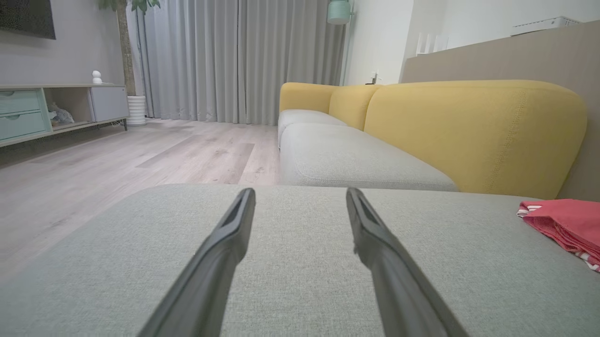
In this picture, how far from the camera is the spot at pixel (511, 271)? Estimated at 27.6 cm.
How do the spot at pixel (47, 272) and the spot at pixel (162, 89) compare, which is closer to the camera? The spot at pixel (47, 272) is nearer the lens.
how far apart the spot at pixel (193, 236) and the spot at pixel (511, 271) roughly 41.1 cm
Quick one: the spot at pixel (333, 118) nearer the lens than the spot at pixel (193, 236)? no
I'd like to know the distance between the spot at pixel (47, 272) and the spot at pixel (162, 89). About 388.5 cm, straight-line.
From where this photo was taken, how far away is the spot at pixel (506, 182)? Maybe 68.0 cm.
